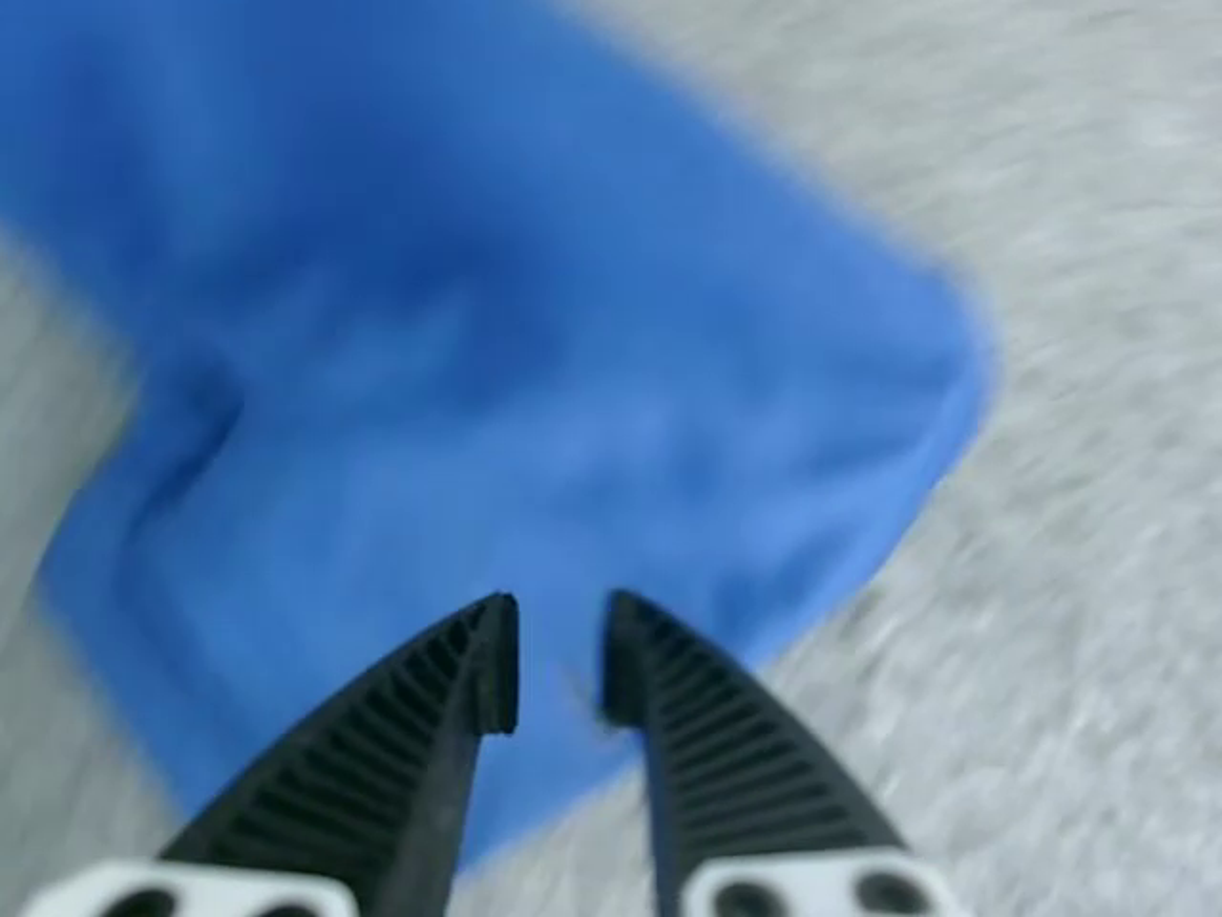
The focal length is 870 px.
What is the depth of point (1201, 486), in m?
0.252
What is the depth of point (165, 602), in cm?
20.2
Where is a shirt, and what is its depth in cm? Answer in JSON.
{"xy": [478, 344], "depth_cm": 22.4}
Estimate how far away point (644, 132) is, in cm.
24.2
